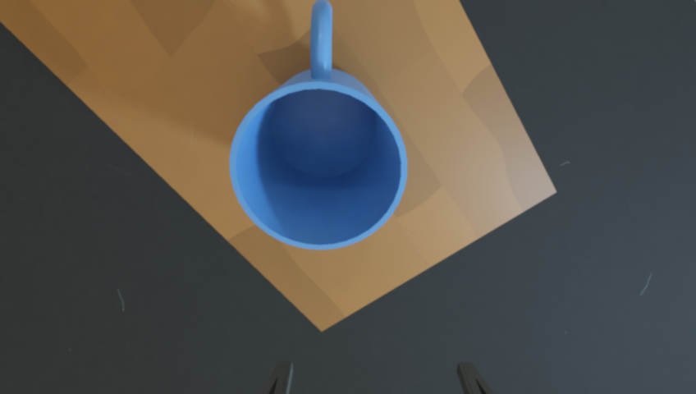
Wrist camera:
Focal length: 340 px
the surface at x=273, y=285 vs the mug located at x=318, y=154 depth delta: 5 cm
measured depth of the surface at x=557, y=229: 31 cm
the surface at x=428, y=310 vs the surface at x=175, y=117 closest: the surface at x=175, y=117
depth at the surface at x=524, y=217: 30 cm
